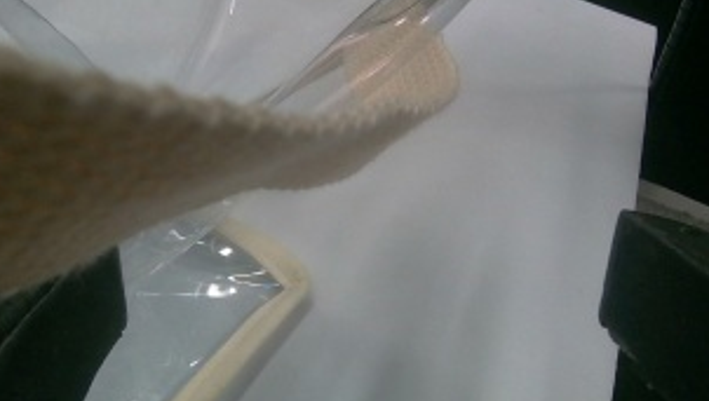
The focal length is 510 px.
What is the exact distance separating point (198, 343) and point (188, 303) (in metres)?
0.015

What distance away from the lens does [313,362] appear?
0.168 metres

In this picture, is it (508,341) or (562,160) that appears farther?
(562,160)

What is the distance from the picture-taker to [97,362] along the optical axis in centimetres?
8.1

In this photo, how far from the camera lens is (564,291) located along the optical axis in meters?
0.223

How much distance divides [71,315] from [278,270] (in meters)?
0.110

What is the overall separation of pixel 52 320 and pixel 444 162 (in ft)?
0.755

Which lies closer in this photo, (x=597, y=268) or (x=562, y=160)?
(x=597, y=268)

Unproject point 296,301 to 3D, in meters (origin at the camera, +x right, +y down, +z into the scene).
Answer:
(-0.020, 0.035, 0.175)

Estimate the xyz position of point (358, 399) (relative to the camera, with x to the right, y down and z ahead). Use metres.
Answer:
(0.001, 0.063, 0.163)

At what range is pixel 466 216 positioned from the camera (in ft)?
0.806

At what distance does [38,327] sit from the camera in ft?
0.211

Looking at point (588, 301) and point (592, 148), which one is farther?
point (592, 148)

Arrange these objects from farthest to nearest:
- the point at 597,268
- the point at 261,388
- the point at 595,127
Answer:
the point at 595,127 > the point at 597,268 > the point at 261,388

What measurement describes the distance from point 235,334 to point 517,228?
14.8cm

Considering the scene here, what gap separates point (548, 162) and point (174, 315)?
0.224 m

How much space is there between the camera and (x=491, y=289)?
0.214 metres

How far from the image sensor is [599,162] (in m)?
0.311

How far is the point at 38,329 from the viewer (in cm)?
6.4

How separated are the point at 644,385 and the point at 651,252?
0.020 meters

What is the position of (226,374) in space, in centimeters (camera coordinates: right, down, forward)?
(-3.8, 5.1, 14.7)

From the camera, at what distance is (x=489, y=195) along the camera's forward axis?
26.3cm

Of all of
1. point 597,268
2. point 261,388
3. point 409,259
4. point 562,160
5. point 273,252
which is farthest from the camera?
point 562,160
